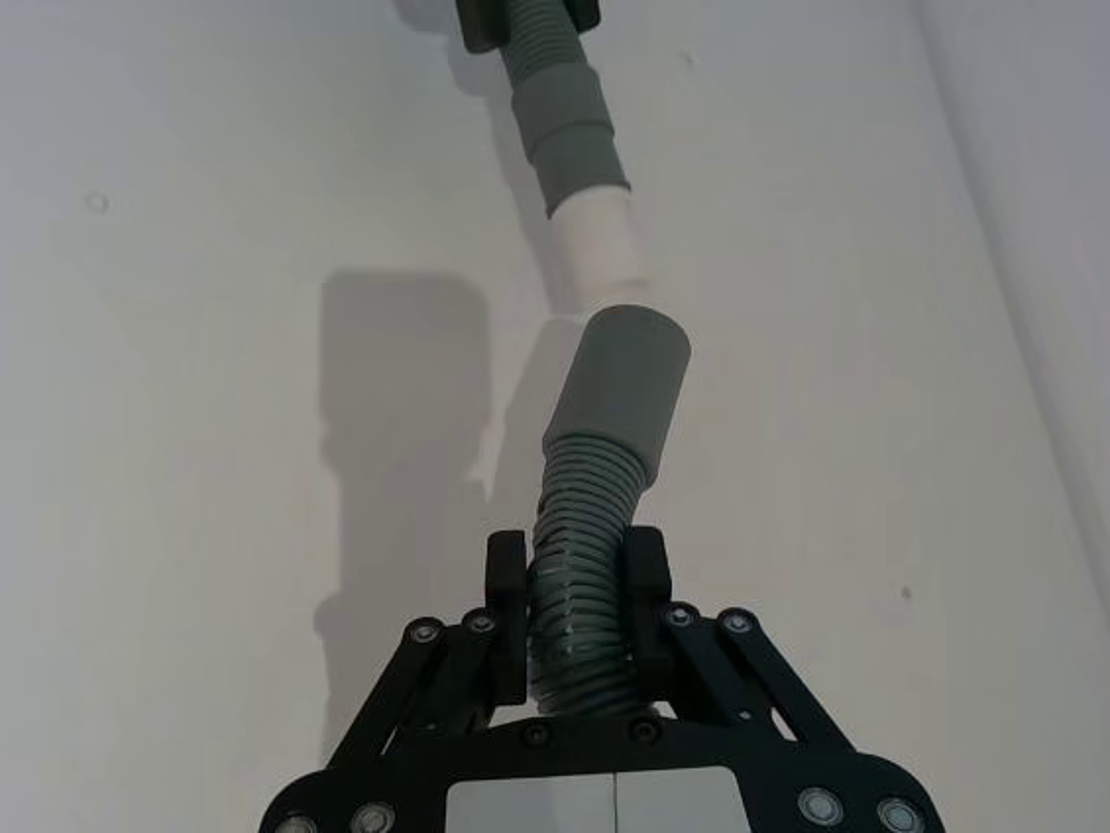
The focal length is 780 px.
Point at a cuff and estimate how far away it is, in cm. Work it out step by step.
Pixel: (617, 389)
Edge pixels: (570, 370), (674, 408)
Size in the image = sqrt((674 - 570)^2 + (408 - 370)^2) = 111 px
Actual size ≈ 2.6 cm
Depth = focal length * actual size / size in the image = 780 * 2.6 / 111 = 18.3 cm
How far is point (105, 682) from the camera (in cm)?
18.6
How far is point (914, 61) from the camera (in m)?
0.430
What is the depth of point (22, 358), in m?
0.201
